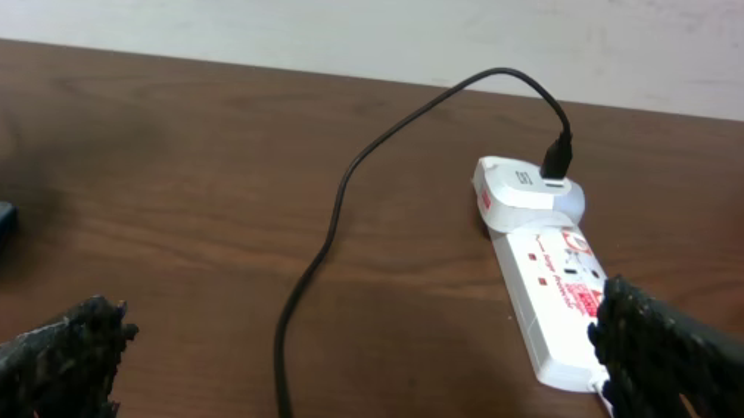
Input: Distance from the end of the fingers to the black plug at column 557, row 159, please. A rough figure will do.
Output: Roughly 32 cm
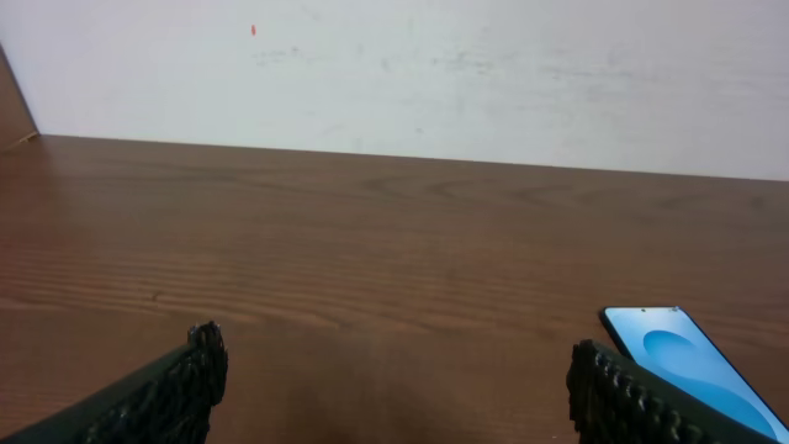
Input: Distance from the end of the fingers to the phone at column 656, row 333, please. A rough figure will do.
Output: Roughly 32 cm
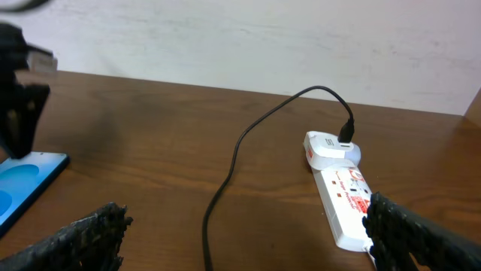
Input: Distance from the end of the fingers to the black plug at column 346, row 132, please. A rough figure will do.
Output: Roughly 32 cm
